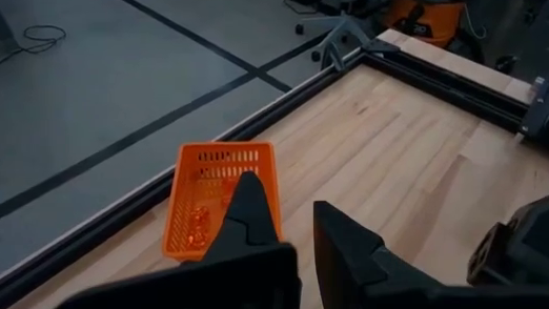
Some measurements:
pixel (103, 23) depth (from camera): 264.0 centimetres
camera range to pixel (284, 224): 41.7 centimetres
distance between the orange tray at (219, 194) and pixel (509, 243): 33.0 centimetres
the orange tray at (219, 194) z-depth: 44.3 centimetres
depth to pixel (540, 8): 276.3 centimetres
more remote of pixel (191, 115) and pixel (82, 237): pixel (191, 115)
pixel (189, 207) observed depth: 41.4 centimetres
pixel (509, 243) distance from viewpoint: 18.4 centimetres
